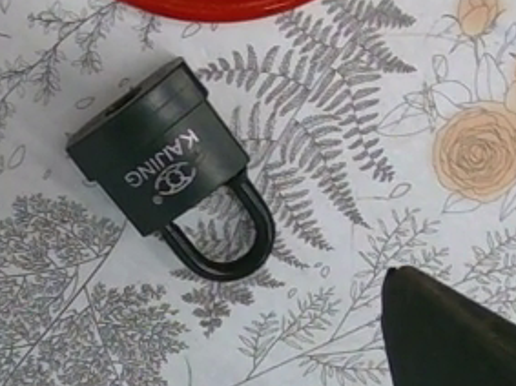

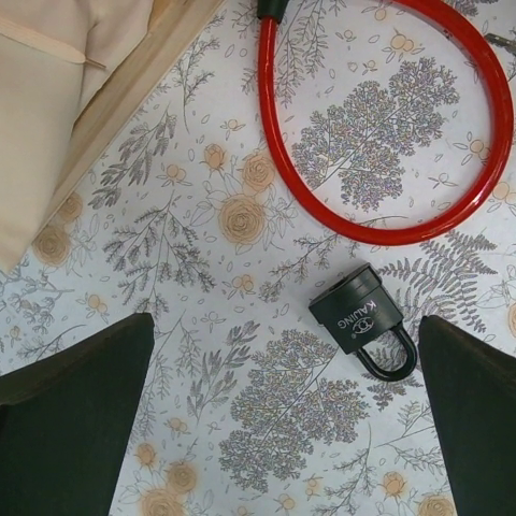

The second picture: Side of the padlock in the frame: right.
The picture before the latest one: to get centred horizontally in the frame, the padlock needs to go right.
